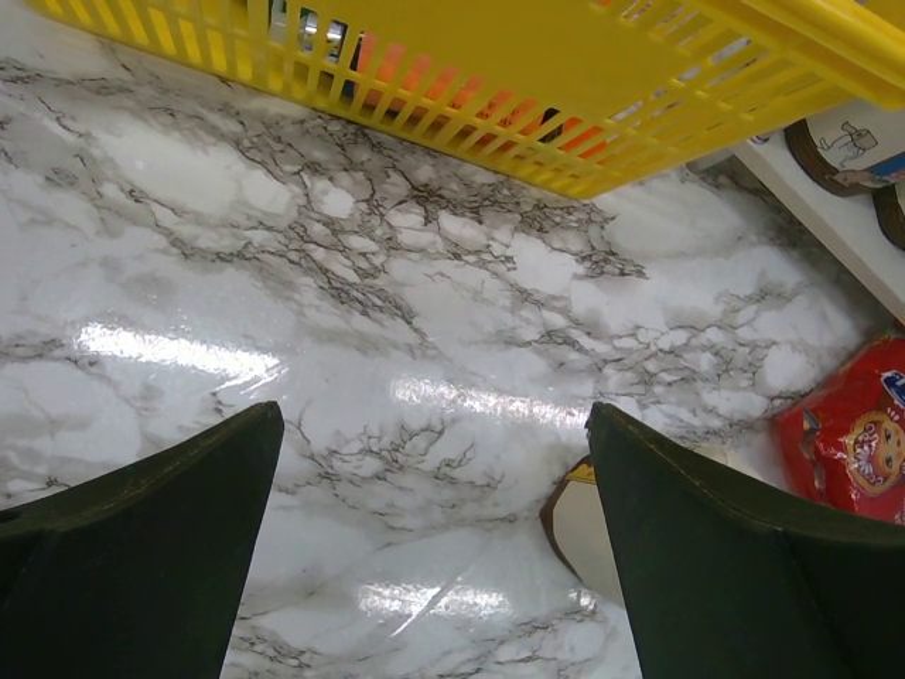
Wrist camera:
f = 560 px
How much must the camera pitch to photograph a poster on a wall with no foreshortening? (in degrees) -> around 68°
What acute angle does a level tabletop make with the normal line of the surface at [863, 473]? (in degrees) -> around 82°
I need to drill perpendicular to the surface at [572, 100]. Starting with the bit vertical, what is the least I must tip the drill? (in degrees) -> around 84°
